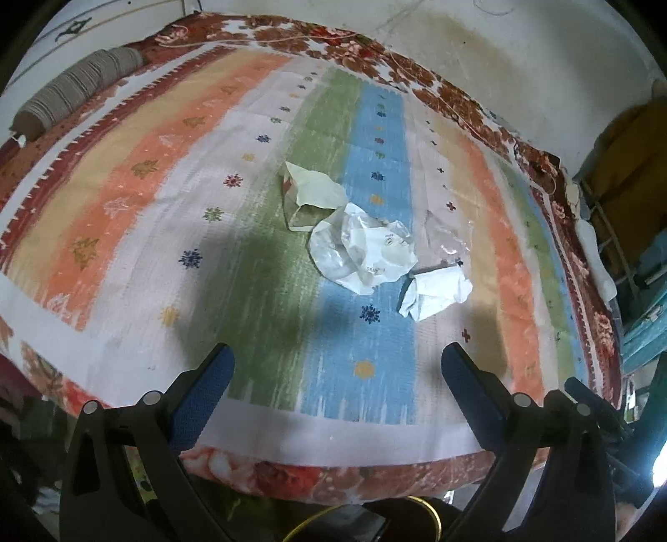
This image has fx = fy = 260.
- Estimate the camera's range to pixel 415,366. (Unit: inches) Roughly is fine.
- 10 in
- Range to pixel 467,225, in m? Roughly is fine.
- 0.42 m
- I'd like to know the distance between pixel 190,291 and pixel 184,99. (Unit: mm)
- 399 mm
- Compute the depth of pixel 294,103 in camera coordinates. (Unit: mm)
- 420 mm
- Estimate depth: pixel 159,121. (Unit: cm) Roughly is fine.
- 29 cm
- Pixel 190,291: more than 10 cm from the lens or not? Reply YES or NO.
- YES
